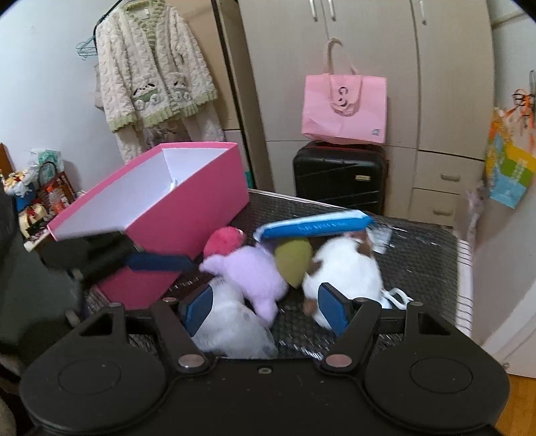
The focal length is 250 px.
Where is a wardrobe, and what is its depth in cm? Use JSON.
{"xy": [415, 46], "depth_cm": 59.7}
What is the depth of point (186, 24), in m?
0.853
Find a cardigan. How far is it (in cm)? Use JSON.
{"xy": [155, 76], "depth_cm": 86.0}
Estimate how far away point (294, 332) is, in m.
0.242
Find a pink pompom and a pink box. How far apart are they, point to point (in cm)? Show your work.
Pink pompom: pixel (226, 239), depth ≈ 30.4 cm
Pink box: pixel (181, 191), depth ≈ 30.0 cm
Offset in the image plane ≈ 8.3 cm
Depth offset = 30.4 - 30.0 = 0.4 cm
Total distance = √(offset in the image plane² + depth offset²) = √(8.3² + 0.4²) = 8.3 cm
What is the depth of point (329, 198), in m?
0.940
